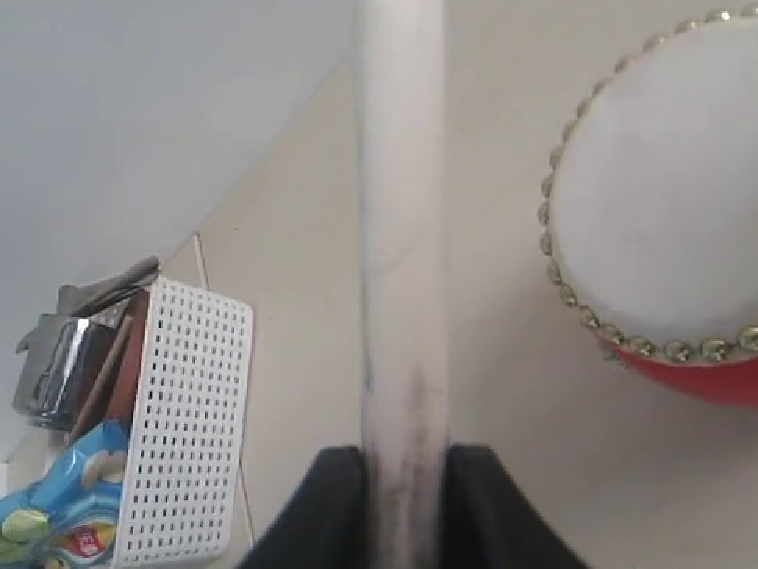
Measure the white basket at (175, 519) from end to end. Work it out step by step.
Physical size ≈ 19.3 cm
Edges: (167, 563), (209, 292)
Size in pixels = √((209 − 167)² + (563 − 292)²) = 274 px
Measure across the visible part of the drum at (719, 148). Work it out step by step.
Physical size ≈ 13.1 cm
Edges: (719, 11), (719, 400)
Size in pixels = 400 − 11 = 389 px
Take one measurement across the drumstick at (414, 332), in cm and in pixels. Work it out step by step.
Physical size ≈ 1.3 cm
Edges: (362, 333), (445, 332)
Size in pixels = √((445 − 362)² + (333 − 332)²) = 83 px
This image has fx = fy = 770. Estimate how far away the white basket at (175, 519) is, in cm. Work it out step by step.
Depth = focal length × physical size / size in pixels = 770 × 19.3 / 274 = 54.2 cm
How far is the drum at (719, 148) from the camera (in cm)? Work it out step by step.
Depth = focal length × physical size / size in pixels = 770 × 13.1 / 389 = 25.9 cm
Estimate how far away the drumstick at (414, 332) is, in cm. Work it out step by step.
Depth = focal length × physical size / size in pixels = 770 × 1.3 / 83 = 12.1 cm
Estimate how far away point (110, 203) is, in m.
0.65
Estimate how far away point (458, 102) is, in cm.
49.7
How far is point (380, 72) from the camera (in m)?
0.11
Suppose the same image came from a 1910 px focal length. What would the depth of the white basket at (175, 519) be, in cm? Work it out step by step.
Depth = focal length × physical size / size in pixels = 1910 × 19.3 / 274 = 134.5 cm
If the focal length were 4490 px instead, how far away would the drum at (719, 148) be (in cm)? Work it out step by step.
Depth = focal length × physical size / size in pixels = 4490 × 13.1 / 389 = 151.2 cm
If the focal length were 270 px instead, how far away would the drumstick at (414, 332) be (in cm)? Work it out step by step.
Depth = focal length × physical size / size in pixels = 270 × 1.3 / 83 = 4.2 cm
